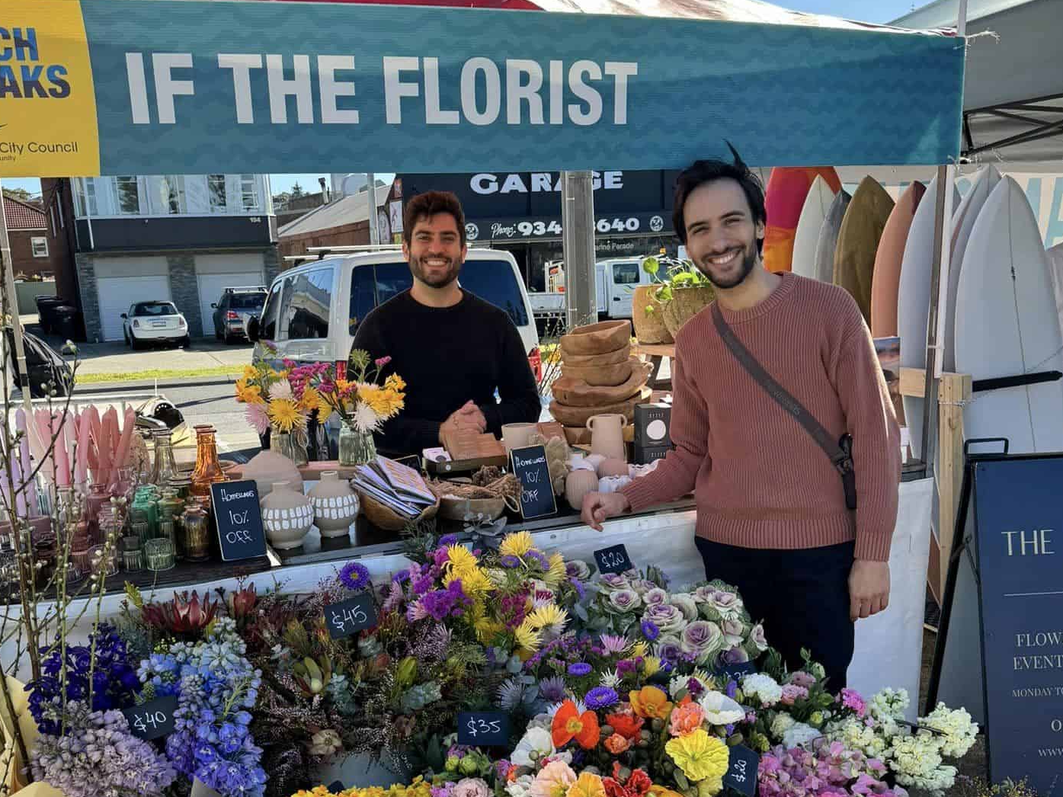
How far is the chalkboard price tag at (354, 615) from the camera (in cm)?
207.4
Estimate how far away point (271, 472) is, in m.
2.523
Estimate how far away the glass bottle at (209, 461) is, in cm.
263.3
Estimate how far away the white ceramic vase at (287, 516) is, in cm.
242.2
